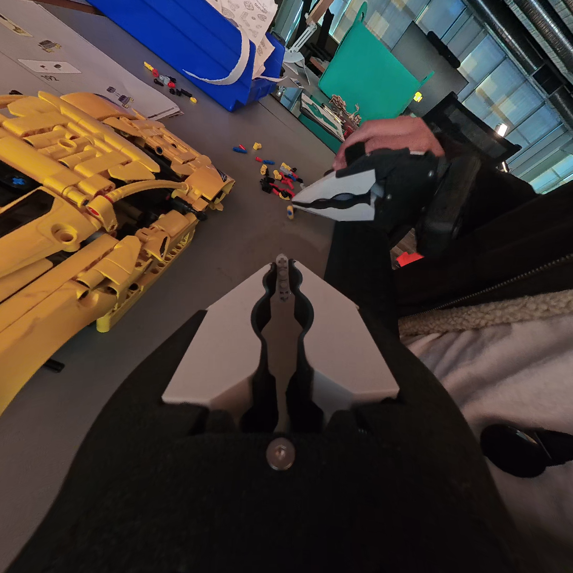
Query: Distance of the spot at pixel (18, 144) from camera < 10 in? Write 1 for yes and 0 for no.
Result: 1
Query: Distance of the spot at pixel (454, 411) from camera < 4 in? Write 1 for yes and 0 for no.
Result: 1
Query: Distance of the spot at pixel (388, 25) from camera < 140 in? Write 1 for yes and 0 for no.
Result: 0
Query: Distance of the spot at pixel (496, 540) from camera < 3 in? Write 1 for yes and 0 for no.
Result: 1
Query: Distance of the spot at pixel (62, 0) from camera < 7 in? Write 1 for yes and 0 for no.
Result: 0
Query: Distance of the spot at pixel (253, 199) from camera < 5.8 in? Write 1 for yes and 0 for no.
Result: 0
